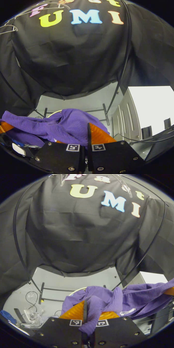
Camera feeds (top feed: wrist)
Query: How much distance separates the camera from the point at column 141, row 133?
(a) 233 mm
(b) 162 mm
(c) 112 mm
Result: a
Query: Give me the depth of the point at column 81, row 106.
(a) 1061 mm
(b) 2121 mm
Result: a
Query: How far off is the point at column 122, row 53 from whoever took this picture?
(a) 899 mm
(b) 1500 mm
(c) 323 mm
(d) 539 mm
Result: a
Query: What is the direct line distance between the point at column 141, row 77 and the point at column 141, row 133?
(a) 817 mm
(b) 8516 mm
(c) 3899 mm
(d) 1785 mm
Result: a
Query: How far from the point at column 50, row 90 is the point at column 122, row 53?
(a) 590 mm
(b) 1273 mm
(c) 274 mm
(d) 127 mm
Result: b
